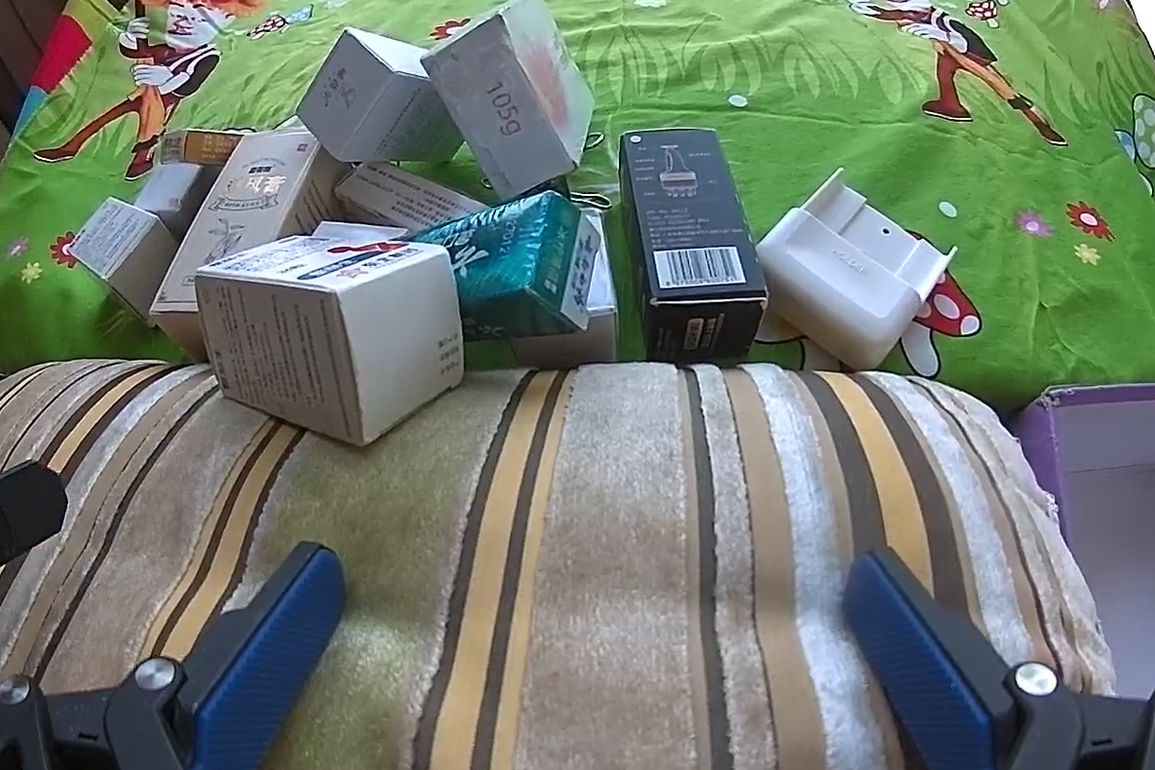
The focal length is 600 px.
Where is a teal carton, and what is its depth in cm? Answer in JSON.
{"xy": [523, 257], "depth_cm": 14.7}
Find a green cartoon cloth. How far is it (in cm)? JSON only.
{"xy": [827, 16], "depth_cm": 33.5}
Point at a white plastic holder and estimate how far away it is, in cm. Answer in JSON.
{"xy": [848, 275], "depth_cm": 20.0}
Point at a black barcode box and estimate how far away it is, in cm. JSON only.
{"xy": [696, 266], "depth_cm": 18.6}
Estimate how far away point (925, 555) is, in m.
0.102
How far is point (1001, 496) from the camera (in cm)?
11.6
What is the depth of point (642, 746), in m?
0.076
